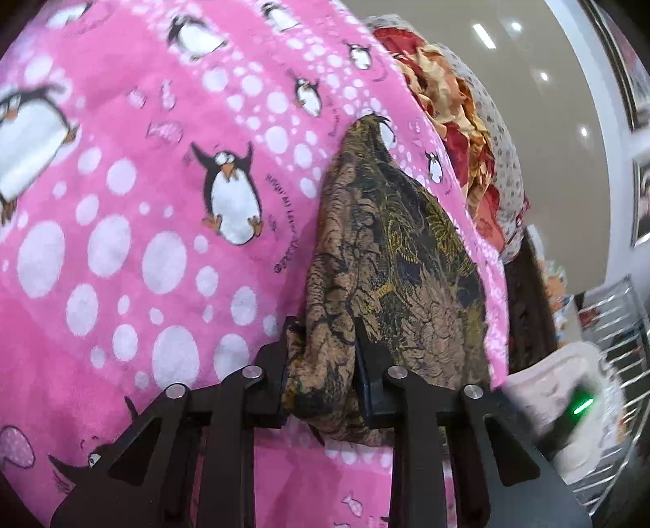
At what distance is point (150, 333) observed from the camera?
71 mm

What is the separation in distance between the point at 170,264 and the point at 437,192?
0.35 metres

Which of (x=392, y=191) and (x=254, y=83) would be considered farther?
(x=392, y=191)

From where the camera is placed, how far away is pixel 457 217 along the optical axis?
1.184 feet

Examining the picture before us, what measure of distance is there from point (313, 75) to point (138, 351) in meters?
0.26

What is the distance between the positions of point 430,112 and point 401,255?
500 millimetres

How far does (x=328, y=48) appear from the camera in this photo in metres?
0.21

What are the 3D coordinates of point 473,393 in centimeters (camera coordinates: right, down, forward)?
(4.8, 4.2, 6.4)

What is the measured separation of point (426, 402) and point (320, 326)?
1.97 inches

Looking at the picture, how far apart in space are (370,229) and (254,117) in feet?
0.36

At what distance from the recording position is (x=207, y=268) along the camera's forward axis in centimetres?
9.6

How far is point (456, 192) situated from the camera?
1.227 ft

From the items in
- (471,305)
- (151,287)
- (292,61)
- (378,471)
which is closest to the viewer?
(151,287)

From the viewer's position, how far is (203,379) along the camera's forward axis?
0.08 meters

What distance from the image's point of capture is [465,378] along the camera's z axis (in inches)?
10.53

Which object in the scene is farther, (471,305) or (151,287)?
(471,305)

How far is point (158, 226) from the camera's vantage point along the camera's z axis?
8.4 cm

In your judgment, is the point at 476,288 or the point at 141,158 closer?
the point at 141,158

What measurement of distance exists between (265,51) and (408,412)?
10.25 inches

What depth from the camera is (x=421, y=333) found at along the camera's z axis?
198 millimetres

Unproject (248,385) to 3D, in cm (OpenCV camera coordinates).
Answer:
(-2.4, 3.9, 7.1)

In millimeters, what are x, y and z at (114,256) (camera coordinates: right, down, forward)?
(-74, -3, 66)

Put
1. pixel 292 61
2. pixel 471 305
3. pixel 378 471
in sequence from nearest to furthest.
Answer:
pixel 378 471 → pixel 292 61 → pixel 471 305
